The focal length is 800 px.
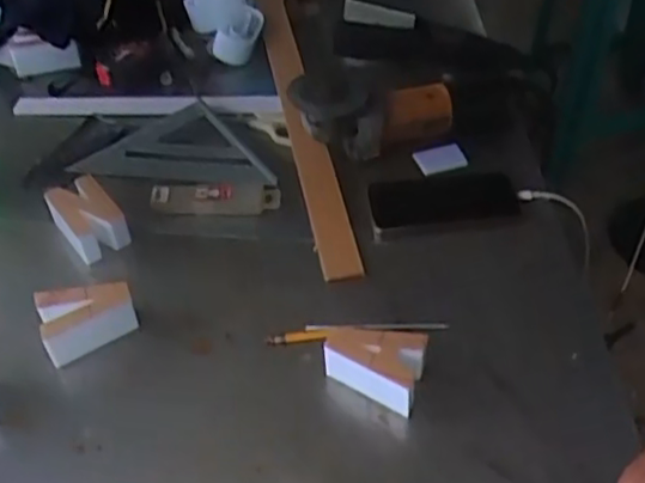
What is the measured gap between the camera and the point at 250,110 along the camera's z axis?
104.8 cm

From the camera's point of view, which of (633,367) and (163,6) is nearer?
(163,6)

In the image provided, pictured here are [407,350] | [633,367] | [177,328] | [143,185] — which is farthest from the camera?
[633,367]

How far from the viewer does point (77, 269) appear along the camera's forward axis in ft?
2.906

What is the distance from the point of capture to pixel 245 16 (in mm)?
1251

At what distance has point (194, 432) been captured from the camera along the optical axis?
0.712 m

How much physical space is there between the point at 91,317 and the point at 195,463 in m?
0.181

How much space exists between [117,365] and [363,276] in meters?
0.260

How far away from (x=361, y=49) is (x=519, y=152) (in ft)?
0.878

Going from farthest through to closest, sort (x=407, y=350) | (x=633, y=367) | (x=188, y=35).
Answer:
1. (x=633, y=367)
2. (x=188, y=35)
3. (x=407, y=350)

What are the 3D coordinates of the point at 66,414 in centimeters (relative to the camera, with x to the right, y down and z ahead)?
(-23.1, 15.6, 73.3)

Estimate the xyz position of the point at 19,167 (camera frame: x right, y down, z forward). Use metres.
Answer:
(-0.388, -0.094, 1.041)

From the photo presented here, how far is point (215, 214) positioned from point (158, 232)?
6.6cm

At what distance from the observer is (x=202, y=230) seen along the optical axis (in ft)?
2.952

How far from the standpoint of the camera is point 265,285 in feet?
2.811

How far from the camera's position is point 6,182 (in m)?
0.960

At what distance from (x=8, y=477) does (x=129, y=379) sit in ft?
0.423

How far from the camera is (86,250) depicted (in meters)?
0.867

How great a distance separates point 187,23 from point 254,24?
0.124 meters

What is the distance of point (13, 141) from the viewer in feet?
3.657

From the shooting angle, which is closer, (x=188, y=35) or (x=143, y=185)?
(x=143, y=185)

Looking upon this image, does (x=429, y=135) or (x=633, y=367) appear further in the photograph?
(x=633, y=367)

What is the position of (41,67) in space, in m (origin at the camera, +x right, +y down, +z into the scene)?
(-0.412, -0.255, 1.191)
